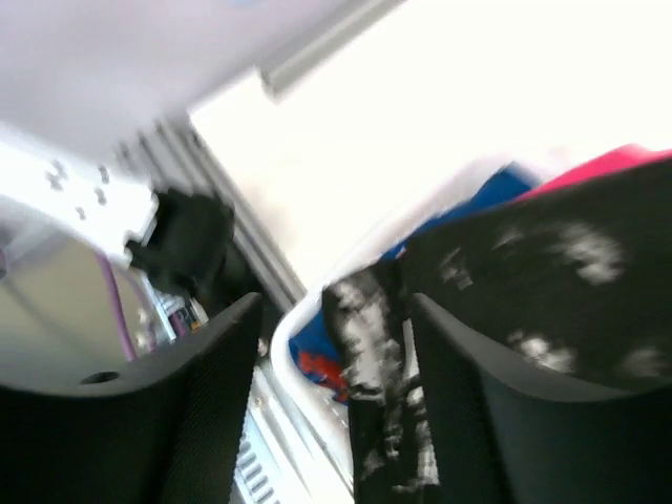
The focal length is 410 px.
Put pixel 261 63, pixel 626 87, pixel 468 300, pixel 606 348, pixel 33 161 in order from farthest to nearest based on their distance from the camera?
pixel 261 63
pixel 626 87
pixel 33 161
pixel 468 300
pixel 606 348

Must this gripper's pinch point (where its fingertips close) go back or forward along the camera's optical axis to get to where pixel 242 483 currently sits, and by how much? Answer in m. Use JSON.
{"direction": "back", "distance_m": 0.042}

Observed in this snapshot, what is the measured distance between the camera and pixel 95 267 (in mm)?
531

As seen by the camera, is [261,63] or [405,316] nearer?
[405,316]

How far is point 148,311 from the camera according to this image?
47.7 cm

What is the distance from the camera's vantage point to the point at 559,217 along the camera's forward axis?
0.245 m

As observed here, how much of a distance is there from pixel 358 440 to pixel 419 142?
367mm

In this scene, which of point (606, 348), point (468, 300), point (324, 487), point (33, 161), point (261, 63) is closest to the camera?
point (606, 348)

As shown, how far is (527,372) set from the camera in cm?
8.2

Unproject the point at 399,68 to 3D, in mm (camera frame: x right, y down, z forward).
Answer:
(81, -257, 564)

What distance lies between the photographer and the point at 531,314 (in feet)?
0.801

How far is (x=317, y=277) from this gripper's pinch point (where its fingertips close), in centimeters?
29.9

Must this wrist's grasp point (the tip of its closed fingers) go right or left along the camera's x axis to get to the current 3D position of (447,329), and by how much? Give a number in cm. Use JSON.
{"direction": "right", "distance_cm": 3.0}

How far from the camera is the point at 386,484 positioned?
0.229 metres

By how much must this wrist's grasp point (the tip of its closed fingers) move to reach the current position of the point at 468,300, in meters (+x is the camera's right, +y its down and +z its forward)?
(0.083, 0.013, 0.111)

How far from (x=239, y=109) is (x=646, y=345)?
568mm

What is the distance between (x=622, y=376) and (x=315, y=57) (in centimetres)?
53.2

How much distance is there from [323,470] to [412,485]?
0.151 meters

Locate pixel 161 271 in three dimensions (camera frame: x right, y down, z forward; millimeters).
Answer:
(-143, 13, 325)

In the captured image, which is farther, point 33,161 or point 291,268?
point 291,268

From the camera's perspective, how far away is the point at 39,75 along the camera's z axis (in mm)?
475

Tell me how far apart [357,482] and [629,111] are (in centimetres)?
47.2

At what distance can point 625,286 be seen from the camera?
225 mm

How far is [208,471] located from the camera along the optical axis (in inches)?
3.21

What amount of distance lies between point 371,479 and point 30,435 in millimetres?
224

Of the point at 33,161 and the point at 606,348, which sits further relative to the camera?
the point at 33,161

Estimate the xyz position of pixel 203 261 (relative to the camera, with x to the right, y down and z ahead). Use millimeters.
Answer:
(-114, 6, 342)
